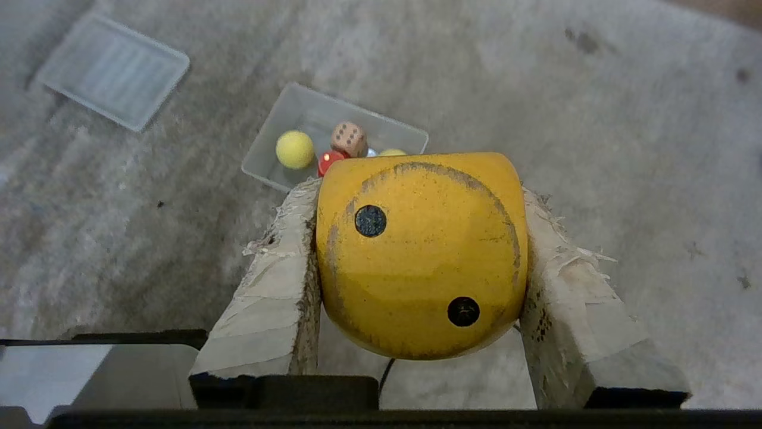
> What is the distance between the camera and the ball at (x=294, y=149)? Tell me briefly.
Somewhere near 63.8 cm.
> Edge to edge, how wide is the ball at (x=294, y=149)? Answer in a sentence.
I'd estimate 6.4 cm.
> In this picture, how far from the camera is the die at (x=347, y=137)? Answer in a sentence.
I'd estimate 64.5 cm.
